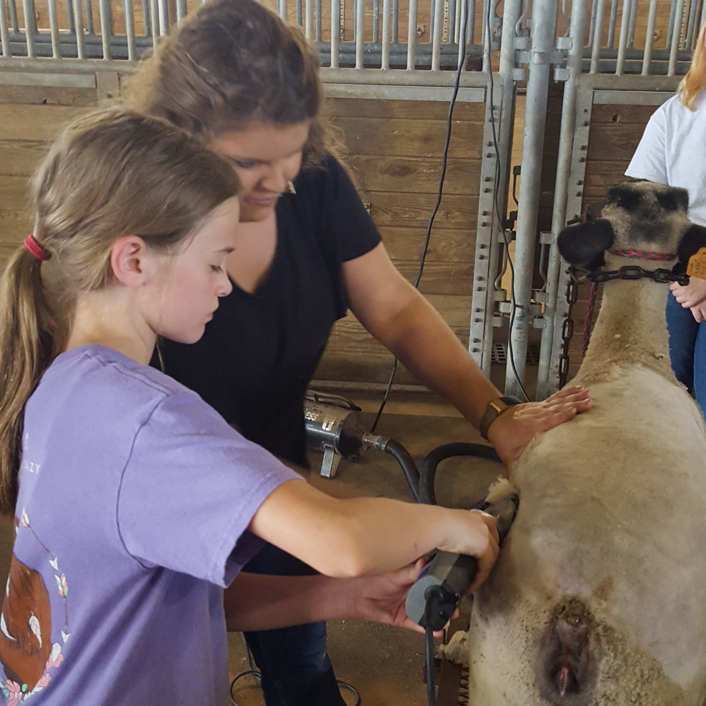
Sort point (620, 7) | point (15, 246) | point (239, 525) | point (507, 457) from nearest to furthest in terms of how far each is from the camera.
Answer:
1. point (239, 525)
2. point (507, 457)
3. point (15, 246)
4. point (620, 7)

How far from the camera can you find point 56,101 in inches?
111

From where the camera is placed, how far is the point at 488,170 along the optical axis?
270cm

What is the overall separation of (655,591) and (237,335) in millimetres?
665

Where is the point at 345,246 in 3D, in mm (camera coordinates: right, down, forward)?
(-14, -185, 1192)

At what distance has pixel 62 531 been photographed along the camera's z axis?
690 mm

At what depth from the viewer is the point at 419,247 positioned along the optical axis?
9.62 ft

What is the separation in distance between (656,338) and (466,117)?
162cm

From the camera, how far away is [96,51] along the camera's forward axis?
290 centimetres

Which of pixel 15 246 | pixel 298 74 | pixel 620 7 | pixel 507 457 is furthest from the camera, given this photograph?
pixel 620 7

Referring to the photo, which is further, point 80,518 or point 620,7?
point 620,7

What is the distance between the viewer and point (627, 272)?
1.35m

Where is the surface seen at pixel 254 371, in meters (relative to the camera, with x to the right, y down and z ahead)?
(-0.16, 0.03, 1.09)

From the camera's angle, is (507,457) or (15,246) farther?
(15,246)

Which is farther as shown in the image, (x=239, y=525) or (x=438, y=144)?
(x=438, y=144)

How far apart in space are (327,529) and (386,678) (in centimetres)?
139

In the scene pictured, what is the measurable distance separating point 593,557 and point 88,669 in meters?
0.59

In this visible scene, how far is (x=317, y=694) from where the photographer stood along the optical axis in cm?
126

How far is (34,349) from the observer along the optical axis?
80 cm

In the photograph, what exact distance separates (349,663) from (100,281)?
143 cm

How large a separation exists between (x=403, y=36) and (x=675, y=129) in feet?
11.4

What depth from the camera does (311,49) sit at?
38.4 inches

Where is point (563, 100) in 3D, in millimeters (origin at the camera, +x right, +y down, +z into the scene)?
(810, -975, 2654)
